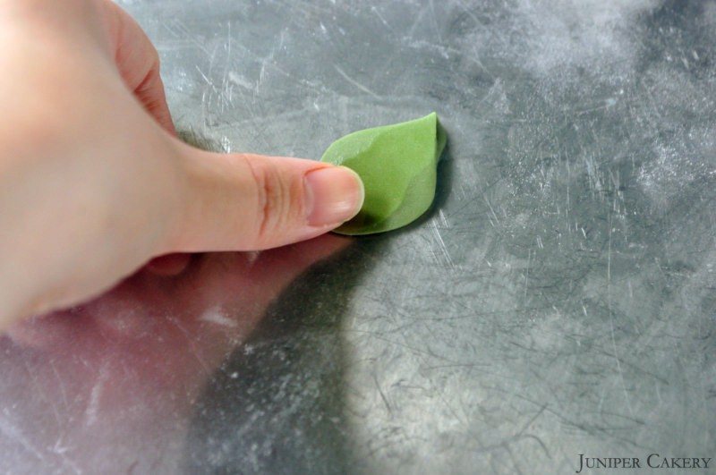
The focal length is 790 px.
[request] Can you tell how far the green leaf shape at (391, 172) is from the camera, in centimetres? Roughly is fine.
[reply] 20 centimeters
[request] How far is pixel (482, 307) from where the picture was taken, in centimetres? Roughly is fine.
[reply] 19 centimeters
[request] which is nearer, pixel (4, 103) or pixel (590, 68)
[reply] Pixel (4, 103)
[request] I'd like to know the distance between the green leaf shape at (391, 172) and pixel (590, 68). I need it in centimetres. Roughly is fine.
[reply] 7 centimeters
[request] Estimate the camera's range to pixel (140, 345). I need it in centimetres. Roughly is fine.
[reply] 19 centimeters
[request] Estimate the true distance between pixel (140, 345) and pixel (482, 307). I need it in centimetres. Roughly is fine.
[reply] 8 centimeters
